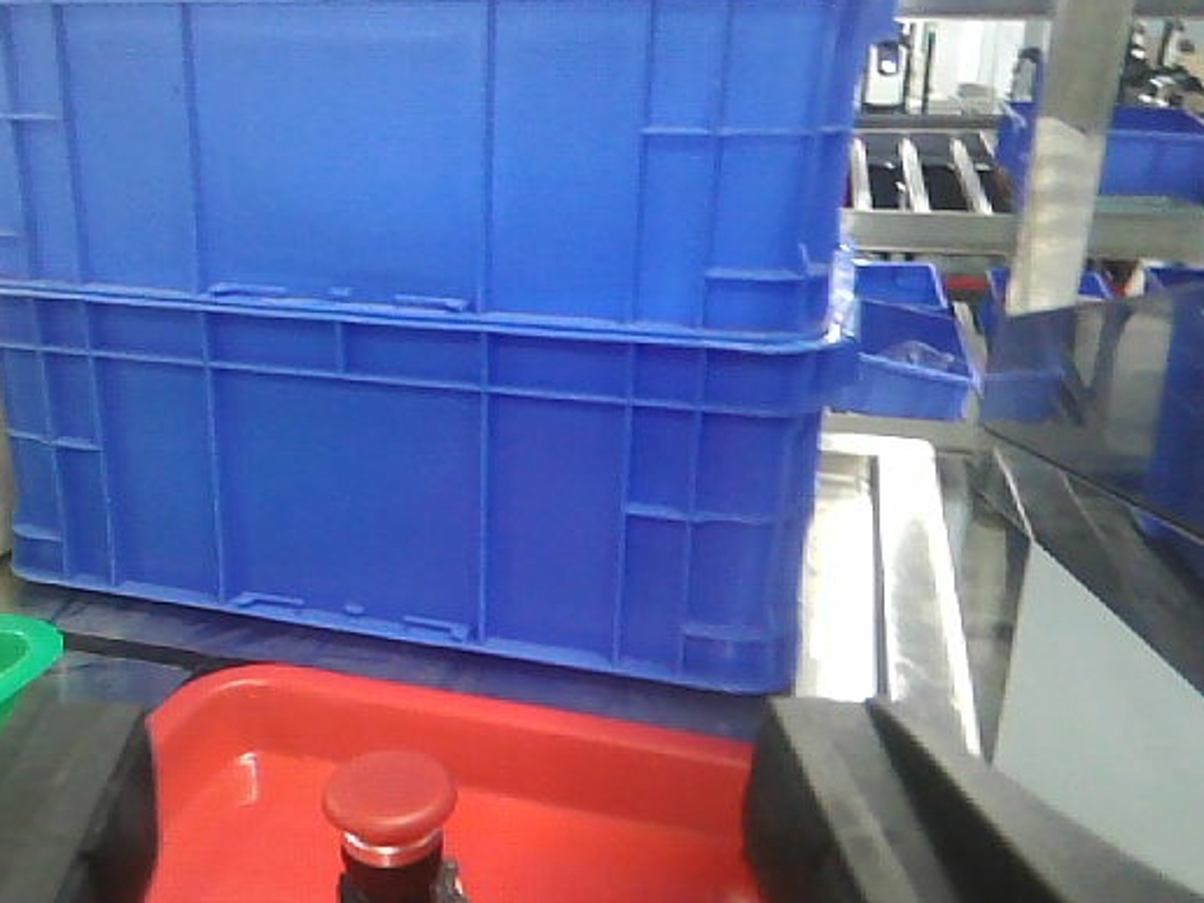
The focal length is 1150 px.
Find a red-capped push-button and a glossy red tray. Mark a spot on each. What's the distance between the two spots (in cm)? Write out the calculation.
Red-capped push-button: pixel (395, 897), depth ≈ 32.2 cm
Glossy red tray: pixel (603, 757), depth ≈ 42.9 cm
Offset in the image plane ≈ 7.2 cm
Depth offset = 42.9 - 32.2 = 10.7 cm
Total distance = √(offset in the image plane² + depth offset²) = √(7.2² + 10.7²) = 12.9 cm
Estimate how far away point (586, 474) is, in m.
0.503
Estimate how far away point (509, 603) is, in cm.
53.8
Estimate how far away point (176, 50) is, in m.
0.501
